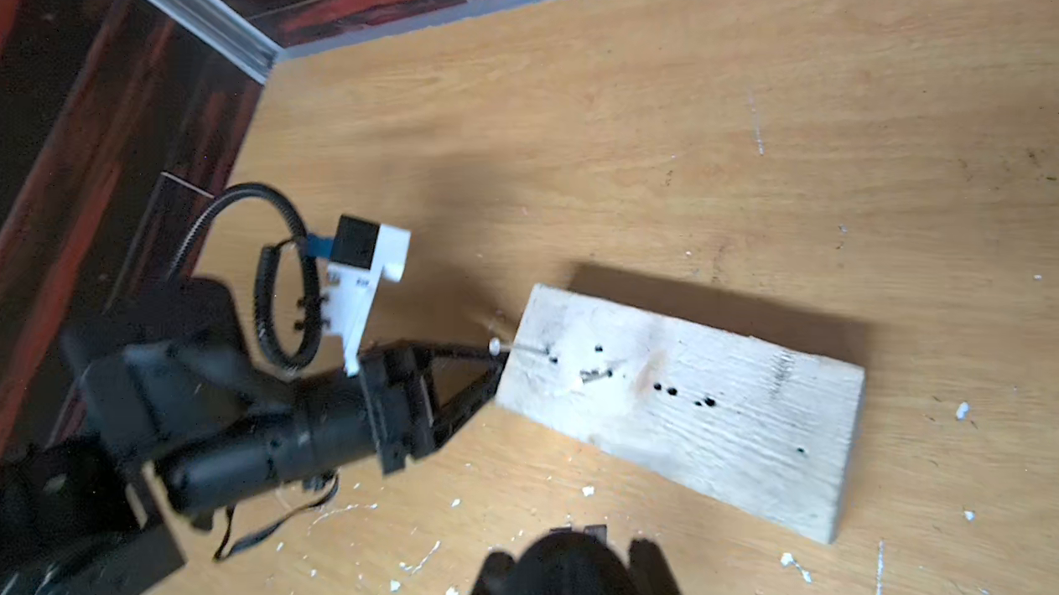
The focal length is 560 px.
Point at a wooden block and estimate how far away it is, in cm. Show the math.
Position in the image: (735, 414)
Edges: (515, 347), (847, 457)
Size in pixels = sqrt((847 - 515)**2 + (457 - 347)**2) = 350 px
True size ~ 19.5 cm
Depth = focal length * true size / size in pixels = 560 * 19.5 / 350 = 31.2 cm
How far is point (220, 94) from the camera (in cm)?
75.8
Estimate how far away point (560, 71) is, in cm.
48.9
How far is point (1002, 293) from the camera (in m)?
0.29
